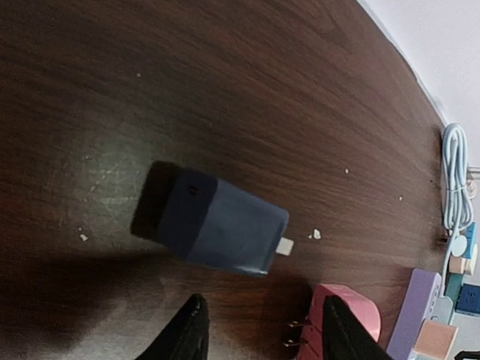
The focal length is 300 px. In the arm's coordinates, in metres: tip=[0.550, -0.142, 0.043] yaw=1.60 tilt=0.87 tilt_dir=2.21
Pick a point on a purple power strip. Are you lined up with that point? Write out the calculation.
Purple power strip: pixel (421, 296)
Spot straight below the gripper: (205, 279)
Gap right in the image ≈ 0.275 m
Gap up in the image ≈ -0.108 m
Image right, in the arm's axes = (cos(yaw), sin(yaw)) = (cos(1.60), sin(1.60)) = (-0.029, 1.000)
Image up, in the arm's axes = (-sin(yaw), cos(yaw)) = (-1.000, -0.029)
Move = gap right × image right + gap up × image up = 0.275 × (-0.029, 1.000) + (-0.108) × (-1.000, -0.029) = (0.100, 0.278) m
New position = tip + move = (0.550, -0.142) + (0.100, 0.278) = (0.650, 0.136) m
Distance to move = √(0.100² + 0.278²) = 0.295 m
Lined up (within 0.02 m)? 0.295 ≥ 0.02, so no
